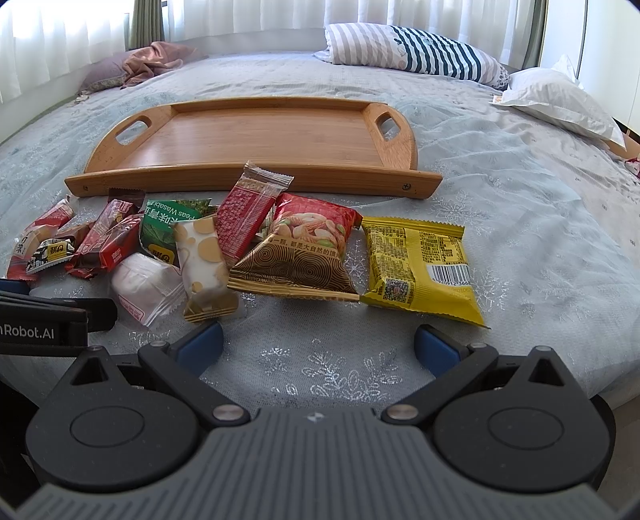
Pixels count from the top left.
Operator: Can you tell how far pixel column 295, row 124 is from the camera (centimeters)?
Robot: 36.4 cm
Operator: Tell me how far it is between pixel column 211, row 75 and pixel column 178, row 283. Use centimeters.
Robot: 91.2 cm
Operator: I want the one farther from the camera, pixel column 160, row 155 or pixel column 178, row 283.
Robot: pixel column 160, row 155
